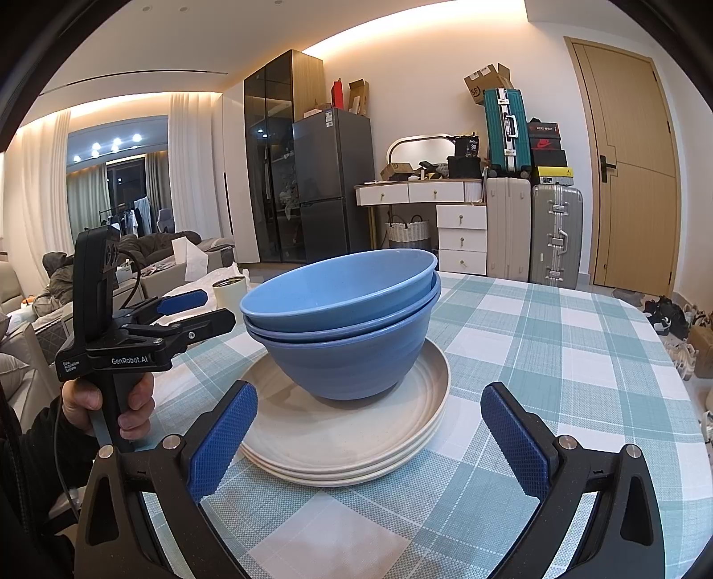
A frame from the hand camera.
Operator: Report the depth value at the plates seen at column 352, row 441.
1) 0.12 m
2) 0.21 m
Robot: 2) 0.21 m
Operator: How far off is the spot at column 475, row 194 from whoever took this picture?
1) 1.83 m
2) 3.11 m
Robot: 1) 1.83 m
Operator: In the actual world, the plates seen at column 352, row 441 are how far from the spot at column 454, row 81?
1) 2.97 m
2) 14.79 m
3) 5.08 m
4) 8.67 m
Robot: 1) 2.97 m
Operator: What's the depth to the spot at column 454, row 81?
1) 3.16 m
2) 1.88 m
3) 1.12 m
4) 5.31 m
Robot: 2) 1.88 m
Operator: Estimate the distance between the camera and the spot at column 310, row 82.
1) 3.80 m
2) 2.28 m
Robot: 2) 2.28 m
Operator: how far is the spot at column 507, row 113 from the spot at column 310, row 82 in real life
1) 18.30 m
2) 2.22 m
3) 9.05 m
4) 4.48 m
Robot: 2) 2.22 m
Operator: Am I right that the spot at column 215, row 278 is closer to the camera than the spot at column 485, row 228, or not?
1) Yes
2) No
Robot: 1) Yes
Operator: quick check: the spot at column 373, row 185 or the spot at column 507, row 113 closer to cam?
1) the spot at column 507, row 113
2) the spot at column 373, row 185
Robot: 1) the spot at column 507, row 113
